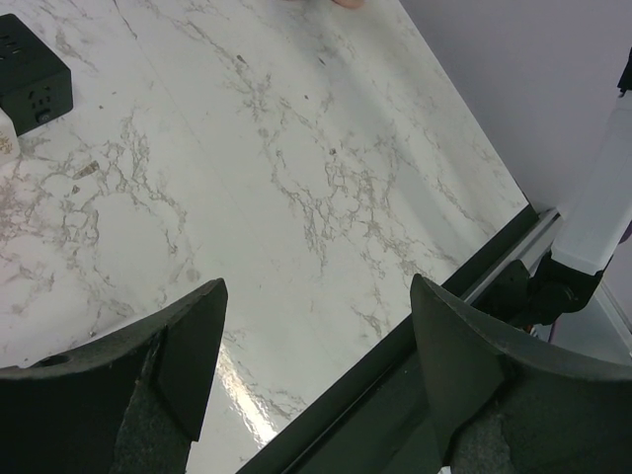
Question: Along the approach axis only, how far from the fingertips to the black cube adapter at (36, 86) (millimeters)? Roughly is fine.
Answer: about 204 millimeters

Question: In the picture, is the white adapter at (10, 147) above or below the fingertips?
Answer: above

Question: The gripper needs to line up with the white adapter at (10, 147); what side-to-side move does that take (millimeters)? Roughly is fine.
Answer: 246 millimeters to the left

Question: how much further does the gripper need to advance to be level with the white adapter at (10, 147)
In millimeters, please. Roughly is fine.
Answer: about 170 millimeters

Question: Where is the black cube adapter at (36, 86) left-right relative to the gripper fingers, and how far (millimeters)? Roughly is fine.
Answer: 223 millimeters to the left

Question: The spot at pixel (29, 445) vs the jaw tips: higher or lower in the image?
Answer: lower

